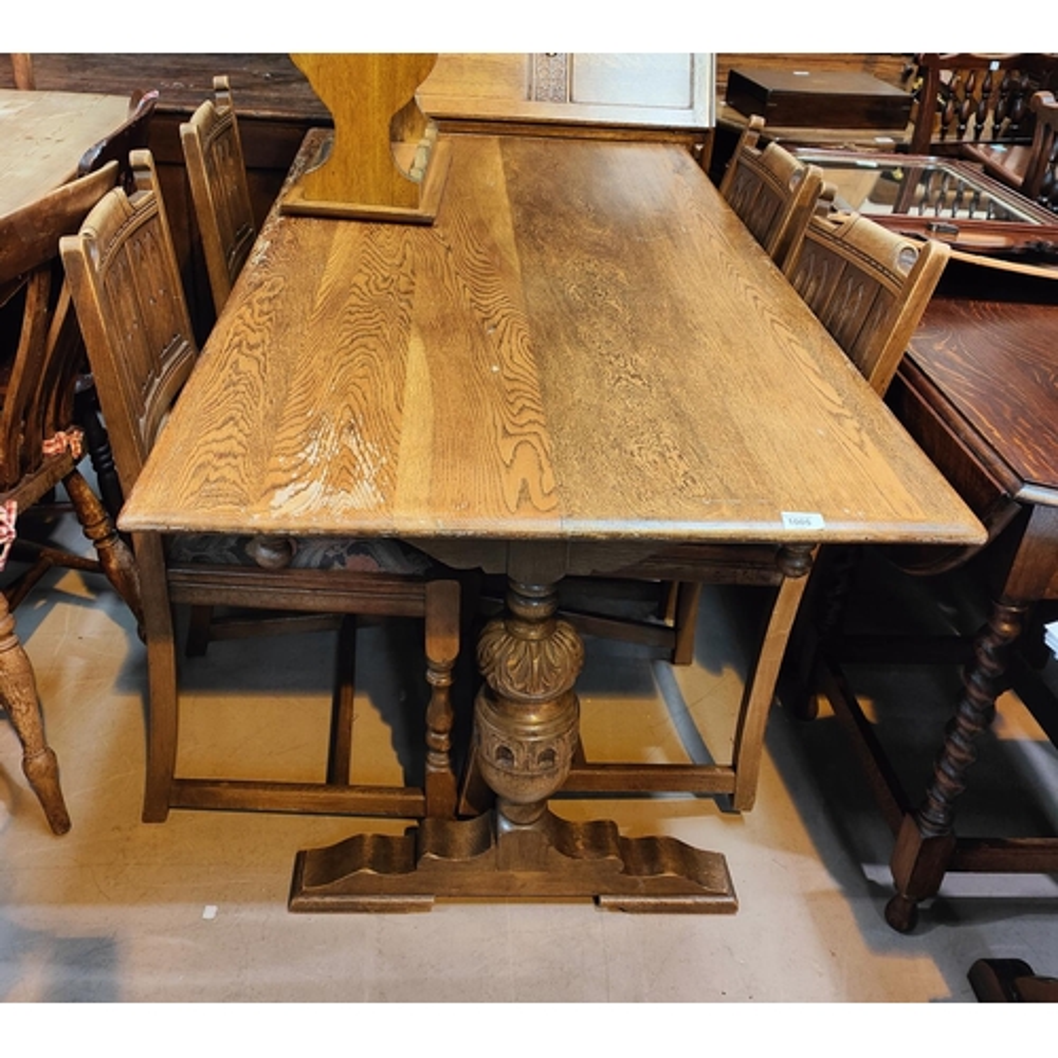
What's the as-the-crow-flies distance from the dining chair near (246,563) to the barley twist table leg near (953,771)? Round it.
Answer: approximately 1.0 m
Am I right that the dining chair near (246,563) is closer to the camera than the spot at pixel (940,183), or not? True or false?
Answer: true
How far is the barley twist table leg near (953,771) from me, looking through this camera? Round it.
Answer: approximately 1.9 m
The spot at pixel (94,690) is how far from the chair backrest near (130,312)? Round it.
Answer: approximately 0.7 m
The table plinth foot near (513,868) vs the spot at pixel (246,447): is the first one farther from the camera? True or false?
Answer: true
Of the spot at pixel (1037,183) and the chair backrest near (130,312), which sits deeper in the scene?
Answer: the spot at pixel (1037,183)
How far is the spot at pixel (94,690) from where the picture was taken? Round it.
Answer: approximately 2.3 m
